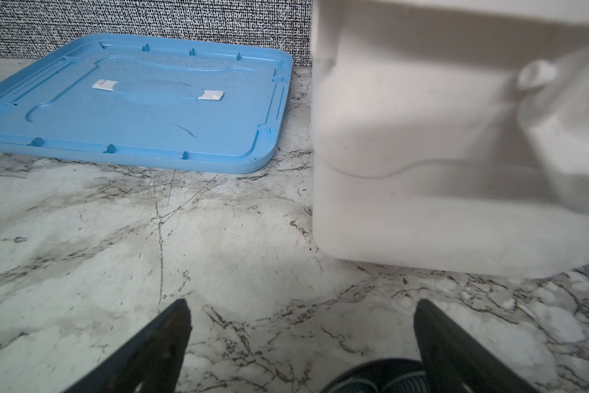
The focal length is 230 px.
* **the white bin at (447, 162) depth value:** 0.084 metres
* **offset from gripper axis to the white bin at (447, 162):** 0.054 metres right, 0.055 metres up
